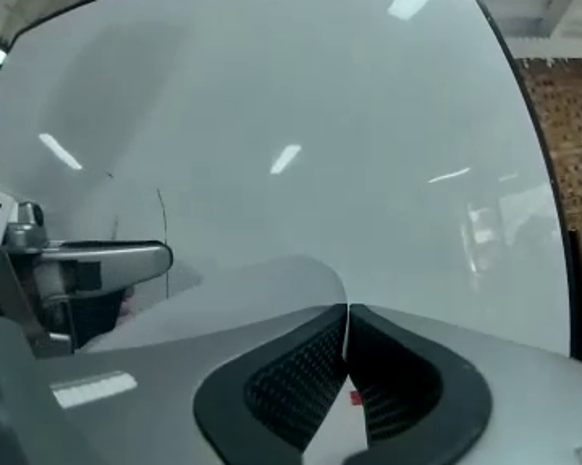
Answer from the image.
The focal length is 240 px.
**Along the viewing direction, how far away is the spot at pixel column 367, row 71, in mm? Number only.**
281

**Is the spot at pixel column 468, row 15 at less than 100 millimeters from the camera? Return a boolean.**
False

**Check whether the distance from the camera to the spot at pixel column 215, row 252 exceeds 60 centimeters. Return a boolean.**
False

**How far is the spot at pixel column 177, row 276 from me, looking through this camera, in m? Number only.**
0.274

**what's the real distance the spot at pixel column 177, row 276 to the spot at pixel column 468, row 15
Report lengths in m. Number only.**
0.666

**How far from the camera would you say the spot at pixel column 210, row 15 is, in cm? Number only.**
30.0

